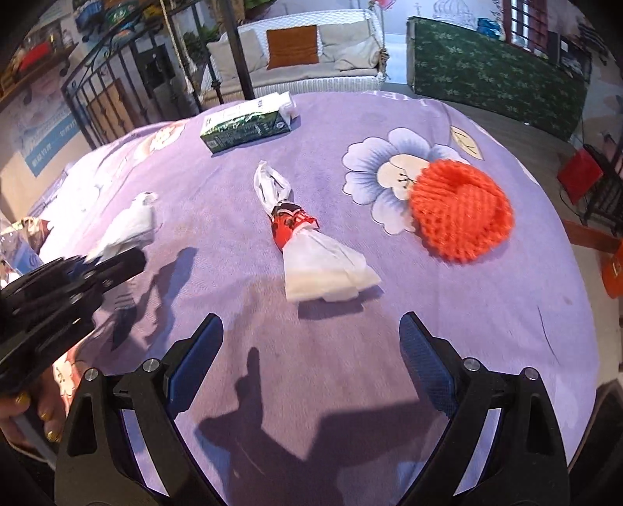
1. Need depth of the green milk carton from the camera. (Unit: millimeters) Roughly is fine.
~266 mm
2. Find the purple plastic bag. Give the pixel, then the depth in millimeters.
This photo doesn't show any purple plastic bag.
3. I'd like the distance from the camera to the purple floral cloth at x=487, y=319. (Unit: millimeters) Roughly is fine.
~122 mm
4. The spot at pixel x=425, y=96 — depth, in millimeters? Roughly is fine.
~1569 mm
5. Where in the image do you see a twisted red-and-white wrapper, and how far from the camera (in millimeters)?
x=308, y=241, 148 mm
